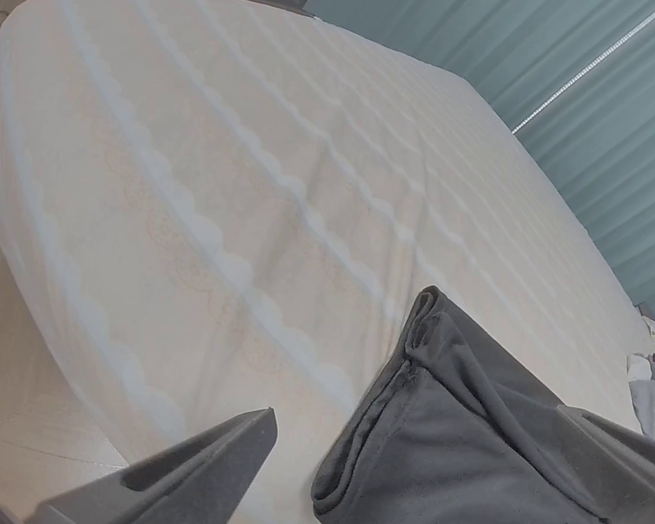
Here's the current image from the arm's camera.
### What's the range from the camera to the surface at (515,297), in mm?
330mm

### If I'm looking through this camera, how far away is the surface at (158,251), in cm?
16.0cm

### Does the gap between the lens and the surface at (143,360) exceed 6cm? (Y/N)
Y

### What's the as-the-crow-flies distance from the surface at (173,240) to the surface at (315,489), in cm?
14.9cm

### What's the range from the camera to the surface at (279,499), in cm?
12.6cm

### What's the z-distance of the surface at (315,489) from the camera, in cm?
13.2cm

